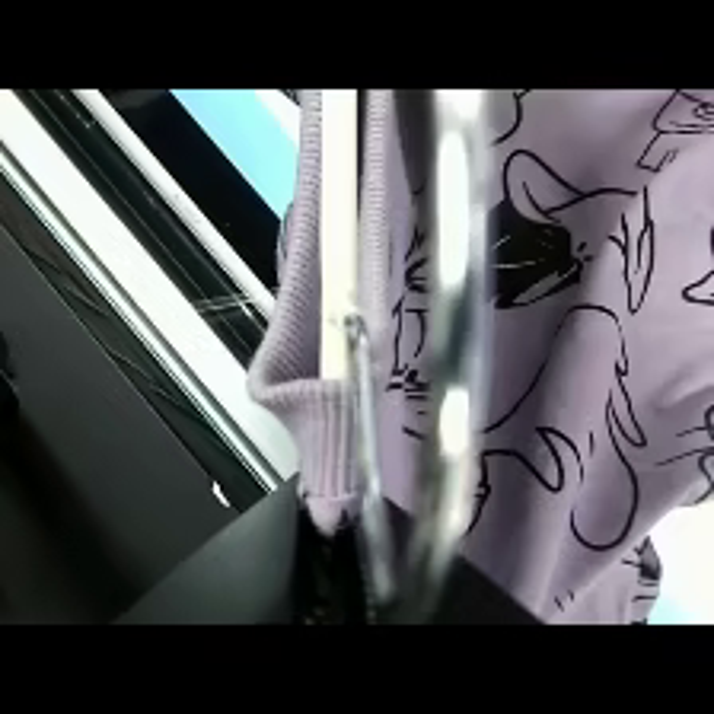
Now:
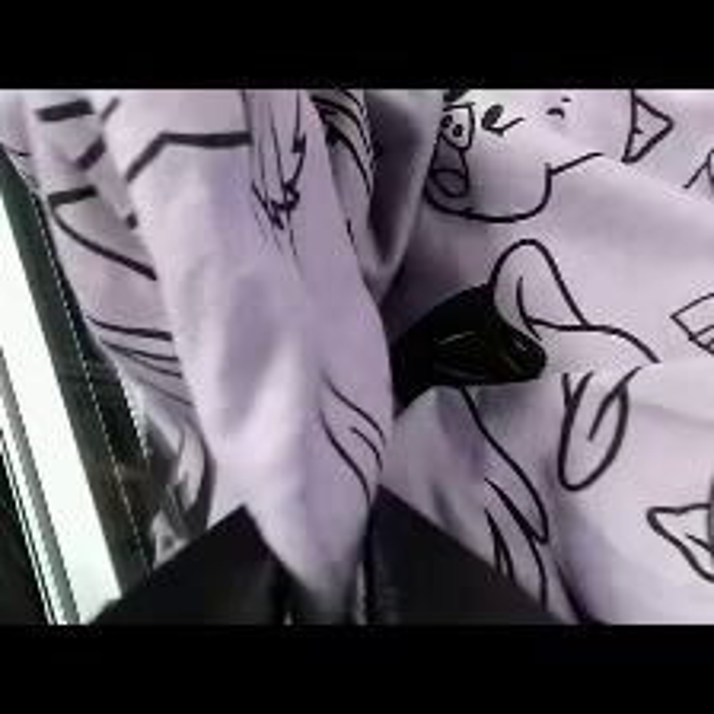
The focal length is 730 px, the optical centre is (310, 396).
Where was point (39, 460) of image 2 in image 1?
[201, 372]
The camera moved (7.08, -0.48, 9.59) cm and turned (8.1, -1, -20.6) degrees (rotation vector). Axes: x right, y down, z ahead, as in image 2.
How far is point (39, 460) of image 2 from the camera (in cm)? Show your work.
Same point in image 1: (201, 372)
Lens distortion: small
Without the rotation = (201, 372) rotated by (-8.1, 1, 20.6) degrees = (211, 439)
Disparity in x = 211 - 39 = 172 px
Pixels from centre = 211 - 310 = -99 px
Depth = (focal length · move right - pixels from centre · move ahead) / disparity = (730 · 7.08 - (-99) · 9.59) / 172 = (5168.4 - (-949.41)) / 172 = 6117.81 / 172 = 35.6 cm
